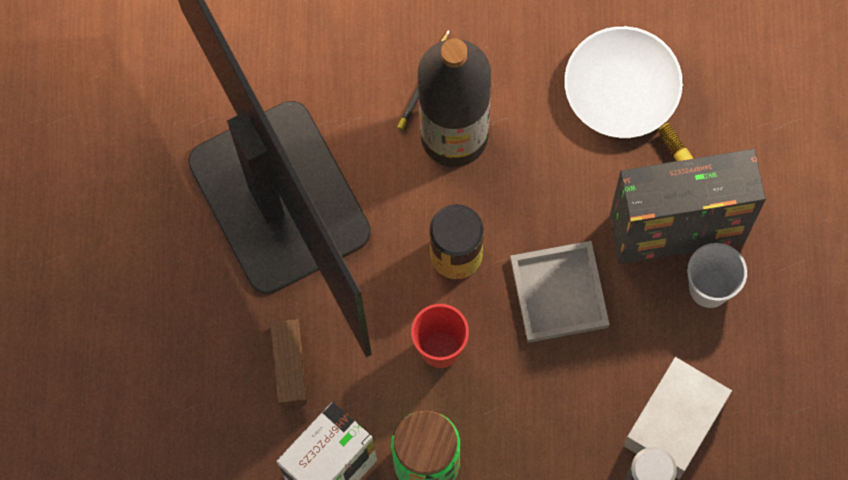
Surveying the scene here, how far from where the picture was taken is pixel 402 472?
2.599 metres

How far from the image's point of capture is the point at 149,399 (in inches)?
107.64

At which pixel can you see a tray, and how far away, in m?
(559, 291), 2.760 m

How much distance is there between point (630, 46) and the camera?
9.296ft

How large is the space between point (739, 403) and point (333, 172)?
0.591m

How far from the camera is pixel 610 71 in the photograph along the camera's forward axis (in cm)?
283.6

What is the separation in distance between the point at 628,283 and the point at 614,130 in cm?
19.9

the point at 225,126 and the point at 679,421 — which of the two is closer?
the point at 679,421

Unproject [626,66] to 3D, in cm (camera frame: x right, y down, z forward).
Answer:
(26.3, -22.5, 283.7)

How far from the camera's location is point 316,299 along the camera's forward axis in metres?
2.765

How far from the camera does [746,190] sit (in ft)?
8.490

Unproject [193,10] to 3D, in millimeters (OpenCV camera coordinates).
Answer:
(-272, -271, 2575)

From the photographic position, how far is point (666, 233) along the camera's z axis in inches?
104.77

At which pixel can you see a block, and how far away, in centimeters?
(288,362), 271.8 centimeters

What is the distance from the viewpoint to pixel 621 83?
2.831 m

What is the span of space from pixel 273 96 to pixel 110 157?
225 mm

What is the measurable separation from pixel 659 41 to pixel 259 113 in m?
0.640
